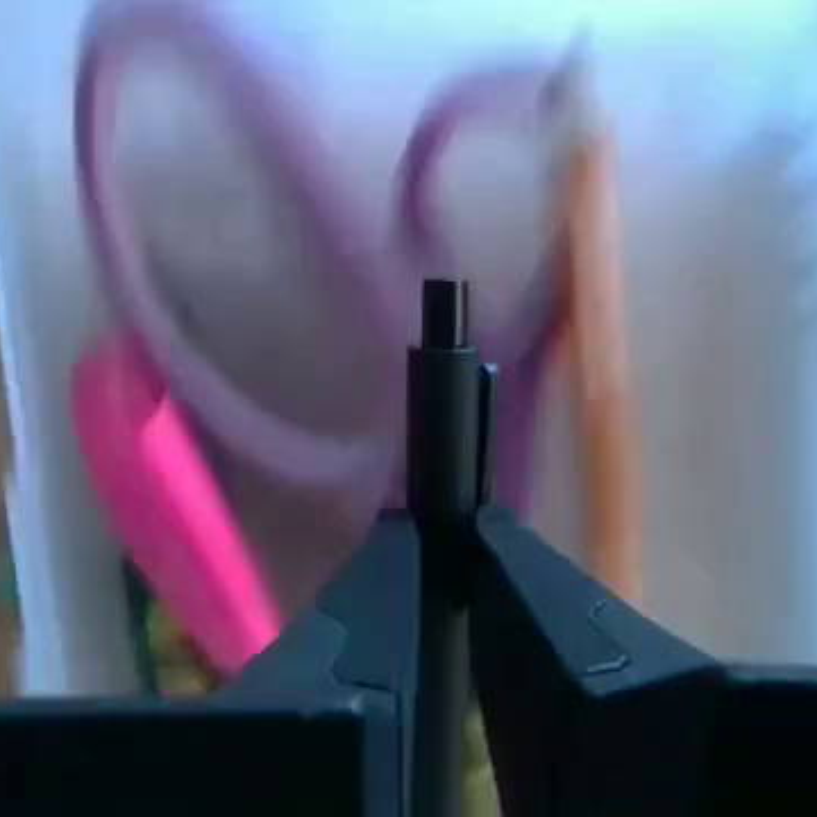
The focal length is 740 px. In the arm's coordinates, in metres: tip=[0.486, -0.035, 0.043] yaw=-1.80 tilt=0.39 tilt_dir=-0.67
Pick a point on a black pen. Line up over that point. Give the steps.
Black pen: at (445, 389)
Going straight down, the gripper lands at: (379, 504)
Error right in the image ≈ -0.001 m
Error up in the image ≈ 0.022 m
Image right, in the arm's axes = (cos(yaw), sin(yaw)) = (cos(-1.80), sin(-1.80)) = (-0.227, -0.974)
Image up, in the arm's axes = (-sin(yaw), cos(yaw)) = (0.974, -0.227)
Move = error right · image right + error up · image up = -0.001 · (-0.227, -0.974) + 0.022 · (0.974, -0.227) = (0.022, -0.004) m
Goal = tip + move = (0.486, -0.035) + (0.022, -0.004) = (0.508, -0.039) m
Length of the move = √(0.022² + (-0.004)²) = 0.022 m
Lined up before the move (within 0.02 m)? 0.022 ≥ 0.02, so no
